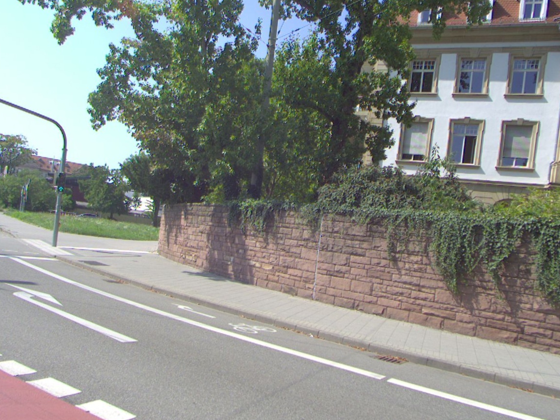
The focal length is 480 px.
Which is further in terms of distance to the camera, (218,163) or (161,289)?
(218,163)

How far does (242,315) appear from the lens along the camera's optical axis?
987 centimetres

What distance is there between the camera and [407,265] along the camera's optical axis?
36.1ft

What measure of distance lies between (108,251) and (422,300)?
15141mm

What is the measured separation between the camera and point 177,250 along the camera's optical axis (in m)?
19.5

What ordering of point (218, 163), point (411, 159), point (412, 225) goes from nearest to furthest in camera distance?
1. point (412, 225)
2. point (218, 163)
3. point (411, 159)

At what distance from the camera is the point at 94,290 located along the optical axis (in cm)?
1025

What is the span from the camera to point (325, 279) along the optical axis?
1243 centimetres

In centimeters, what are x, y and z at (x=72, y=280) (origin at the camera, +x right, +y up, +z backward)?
(-504, -164, -1137)

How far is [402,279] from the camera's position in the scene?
36.2 ft

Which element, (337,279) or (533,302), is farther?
(337,279)

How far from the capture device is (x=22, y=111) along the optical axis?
1928cm

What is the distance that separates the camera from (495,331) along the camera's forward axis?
979 centimetres

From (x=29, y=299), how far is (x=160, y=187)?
12.6 meters

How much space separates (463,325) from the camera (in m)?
10.1

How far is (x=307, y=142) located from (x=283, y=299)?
9.73 meters

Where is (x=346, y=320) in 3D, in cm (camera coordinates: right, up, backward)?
(141, -226, -1007)

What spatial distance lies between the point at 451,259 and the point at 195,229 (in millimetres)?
10345

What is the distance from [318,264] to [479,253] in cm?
413

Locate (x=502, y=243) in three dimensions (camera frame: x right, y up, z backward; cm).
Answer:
(447, -66, -972)

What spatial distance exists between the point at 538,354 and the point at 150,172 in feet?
54.2

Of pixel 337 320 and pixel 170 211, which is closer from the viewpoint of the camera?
pixel 337 320

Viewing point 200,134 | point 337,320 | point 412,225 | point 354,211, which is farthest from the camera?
point 200,134
